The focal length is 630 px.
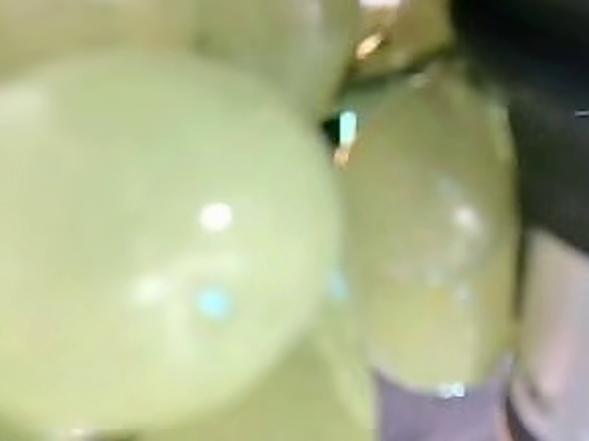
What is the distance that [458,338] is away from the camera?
78 millimetres

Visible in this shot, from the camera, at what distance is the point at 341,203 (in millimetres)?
68

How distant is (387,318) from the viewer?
78 millimetres

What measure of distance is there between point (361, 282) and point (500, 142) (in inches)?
0.88

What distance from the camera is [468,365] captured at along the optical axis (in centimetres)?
8.1

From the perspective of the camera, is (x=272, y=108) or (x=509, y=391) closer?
(x=272, y=108)

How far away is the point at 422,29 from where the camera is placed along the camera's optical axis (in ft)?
0.243

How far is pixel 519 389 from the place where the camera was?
0.081 metres

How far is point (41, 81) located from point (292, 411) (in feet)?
0.130

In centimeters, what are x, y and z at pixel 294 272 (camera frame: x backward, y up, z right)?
(-6.1, -0.5, 0.0)

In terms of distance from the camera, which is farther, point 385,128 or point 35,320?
point 385,128

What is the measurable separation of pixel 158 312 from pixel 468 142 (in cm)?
3.8

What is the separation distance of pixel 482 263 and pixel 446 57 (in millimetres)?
24

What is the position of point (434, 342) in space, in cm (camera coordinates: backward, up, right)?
(-7.9, -1.5, 1.7)

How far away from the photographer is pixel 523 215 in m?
0.069

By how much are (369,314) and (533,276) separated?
19mm

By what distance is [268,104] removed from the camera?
60mm

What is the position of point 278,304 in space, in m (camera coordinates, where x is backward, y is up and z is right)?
(-0.061, -0.008, -0.002)

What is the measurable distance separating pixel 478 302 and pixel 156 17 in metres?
0.047

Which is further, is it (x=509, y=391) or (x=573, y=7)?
(x=509, y=391)

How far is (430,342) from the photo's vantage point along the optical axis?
8.0 cm
